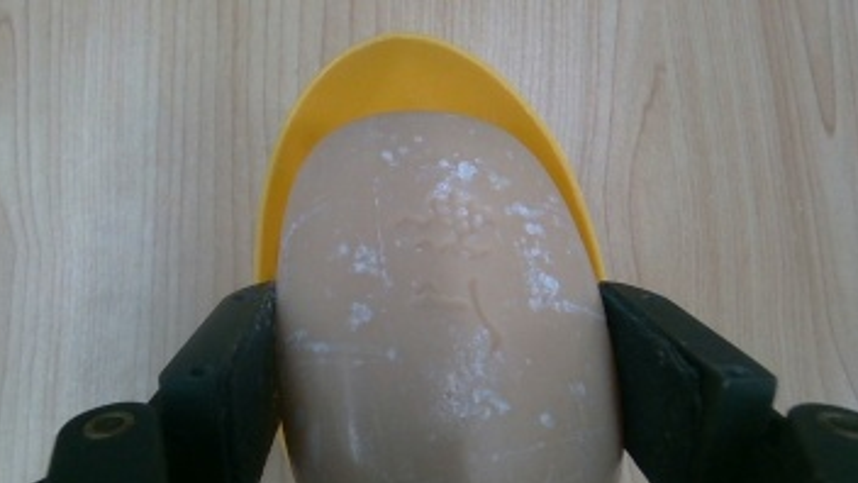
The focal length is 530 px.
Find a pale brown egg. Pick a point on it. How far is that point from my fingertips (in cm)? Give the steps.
Where the fingertips would meet: at (440, 323), depth ≈ 11.2 cm
Pale brown egg: at (454, 445), depth ≈ 7.1 cm
Forward = object depth − fingertip depth = 7.1 − 11.2 = -4.1 cm
Right of the fingertips ≈ -0.1 cm
Down from the fingertips ≈ 1.4 cm
Distance = √(forward² + right² + down²) = √((-4.1)² + (-0.1)² + 1.4²) = 4.3 cm
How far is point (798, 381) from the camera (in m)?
0.168
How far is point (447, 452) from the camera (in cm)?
7.1
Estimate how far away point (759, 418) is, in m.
0.066
